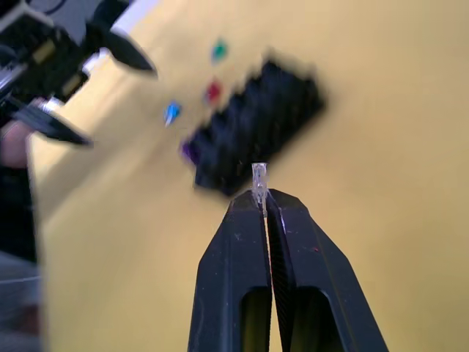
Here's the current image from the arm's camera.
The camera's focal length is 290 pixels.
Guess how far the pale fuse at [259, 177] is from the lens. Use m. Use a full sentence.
Along the camera's viewing axis, the pale fuse at [259, 177] is 0.100 metres out.
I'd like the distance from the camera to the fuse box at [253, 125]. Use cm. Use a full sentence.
The camera sees the fuse box at [253, 125] at a depth of 19.5 centimetres.
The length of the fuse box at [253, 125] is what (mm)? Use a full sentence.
The maximum extent of the fuse box at [253, 125] is roughly 106 millimetres.
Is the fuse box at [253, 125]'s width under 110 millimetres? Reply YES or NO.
YES.
